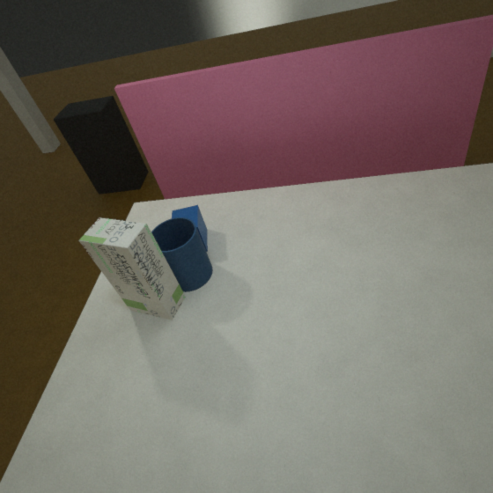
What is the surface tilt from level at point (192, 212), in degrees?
0 degrees
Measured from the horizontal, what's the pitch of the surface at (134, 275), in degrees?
90 degrees
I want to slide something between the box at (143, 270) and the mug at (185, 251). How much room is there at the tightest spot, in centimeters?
1.0 cm
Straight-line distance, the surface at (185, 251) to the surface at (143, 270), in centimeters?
8.9 cm
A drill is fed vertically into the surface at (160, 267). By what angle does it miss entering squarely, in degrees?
90 degrees
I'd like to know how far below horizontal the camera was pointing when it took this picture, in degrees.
44 degrees
